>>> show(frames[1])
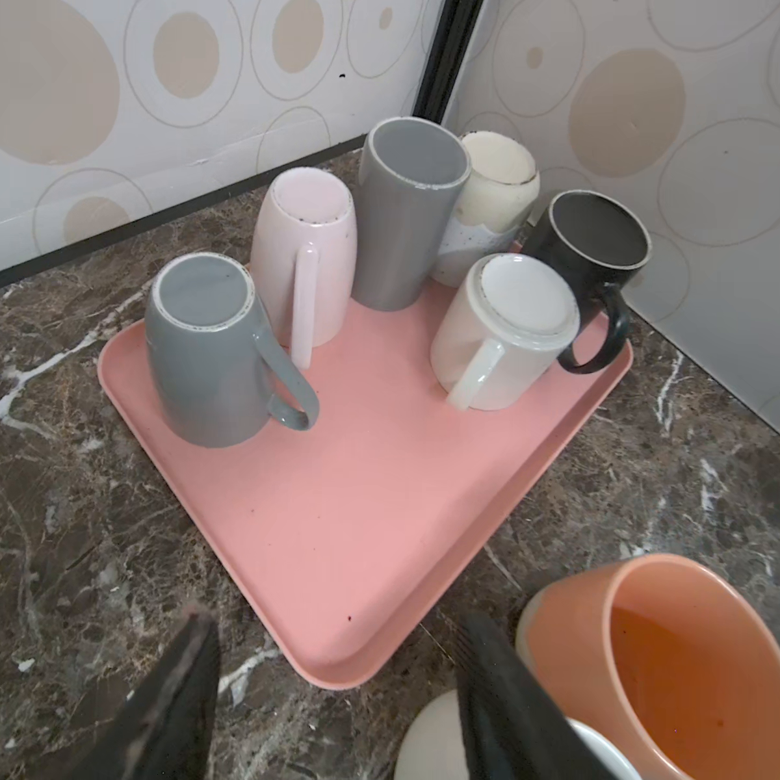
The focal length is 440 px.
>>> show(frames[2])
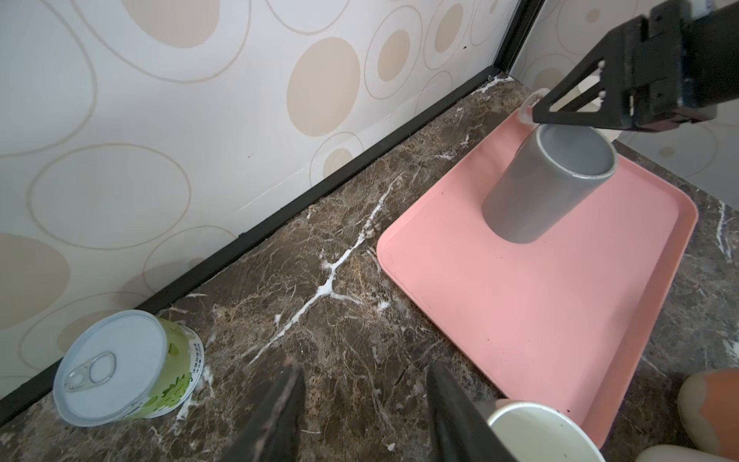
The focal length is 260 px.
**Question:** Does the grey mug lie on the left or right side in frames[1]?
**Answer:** left

